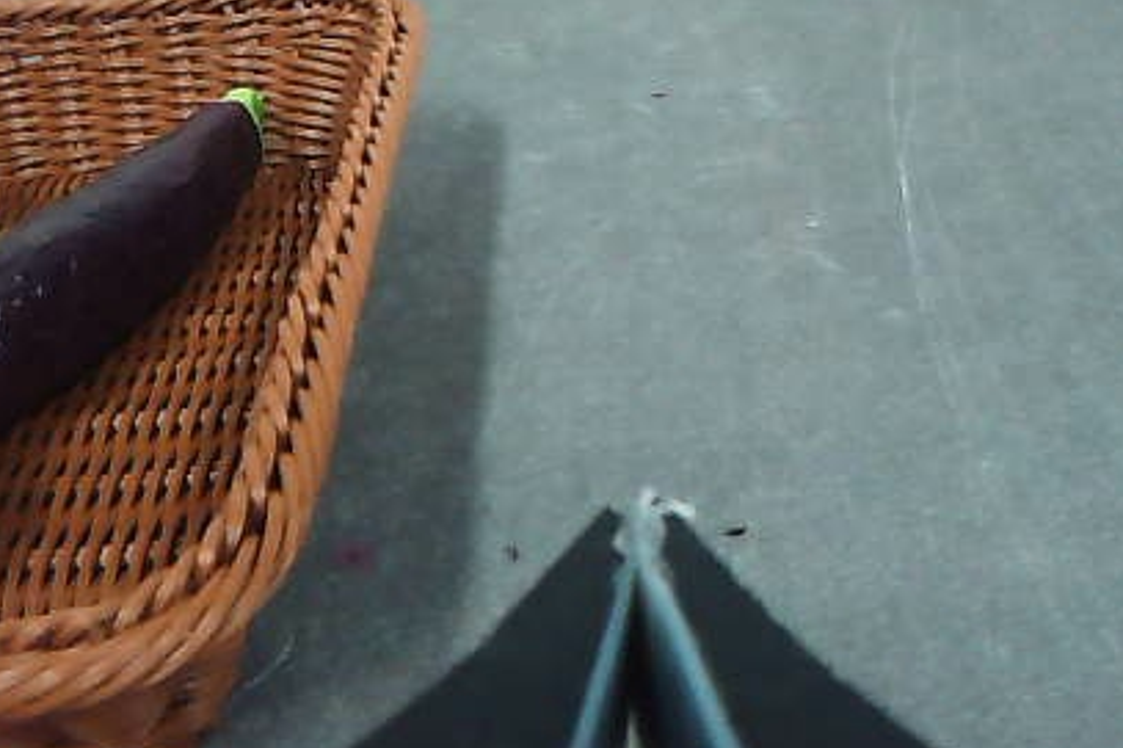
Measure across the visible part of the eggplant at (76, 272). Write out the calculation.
Real size ≈ 4.0 cm
Endpoints: (35, 211), (123, 342)
Apparent size = √((123 − 35)² + (342 − 211)²) = 158 px
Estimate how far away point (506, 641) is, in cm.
9.6
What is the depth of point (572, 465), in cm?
31.4
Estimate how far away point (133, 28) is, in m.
0.402
